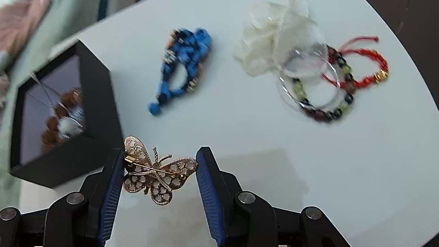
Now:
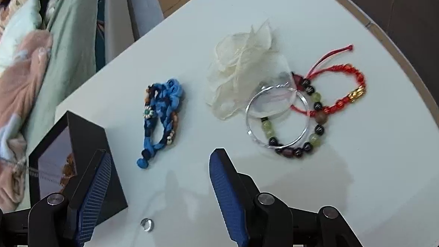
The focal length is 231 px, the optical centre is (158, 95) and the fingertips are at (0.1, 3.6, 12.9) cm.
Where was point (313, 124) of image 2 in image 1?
[343, 93]
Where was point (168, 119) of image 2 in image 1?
[194, 64]
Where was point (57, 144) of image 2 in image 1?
[56, 77]
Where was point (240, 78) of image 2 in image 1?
[281, 36]
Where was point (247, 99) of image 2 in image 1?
[281, 59]
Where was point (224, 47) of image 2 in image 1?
[260, 9]
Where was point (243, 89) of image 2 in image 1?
[280, 48]
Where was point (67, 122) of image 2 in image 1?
[77, 52]
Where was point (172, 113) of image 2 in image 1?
[198, 60]
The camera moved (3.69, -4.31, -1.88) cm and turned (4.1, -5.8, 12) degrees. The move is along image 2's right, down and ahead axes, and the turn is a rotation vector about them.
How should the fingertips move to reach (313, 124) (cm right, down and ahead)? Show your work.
In image 1: (343, 93)
Lens distortion: too large to triangulate
Depth ≈ 13.9 cm
Right of the camera ≈ 11.2 cm
Down from the camera ≈ 2.0 cm
From the fingertips = (right, down, depth) − fingertips = (11.2, 2.0, 13.9) − (0.1, 3.6, 12.9) = (11.1, -1.6, 1.0) cm
Between the fingers? no
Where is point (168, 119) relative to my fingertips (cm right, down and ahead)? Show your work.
In image 1: (194, 64)
Lens distortion: small
Without the rotation = (194, 64) rotated by (-4.1, 5.8, -12) degrees = (212, 71)
Parallax in y = 71 − 119 = -48 px
Pixels from centre = 71 − 95 = -24 px
Depth = (focal length × move down − pixels from centre × move ahead) / parallax = (231 × (-4.31) − (-24) × (-1.88)) / (-48) = (-995.61 − 45.12) / (-48) = -1040.73 / (-48) = 21.7 cm
Right of the camera = (x − centre x) × depth / focal length = (168 − 158) × 21.7 / 231 = 0.9 cm
Down from the camera = (y − centre y) × depth / focal length = (119 − 95) × 21.7 / 231 = 2.3 cm
From the fingertips = (right, down, depth) − fingertips = (0.9, 2.3, 21.7) − (0.1, 3.6, 12.9) = (0.8, -1.3, 8.8) cm
Between the fingers? no
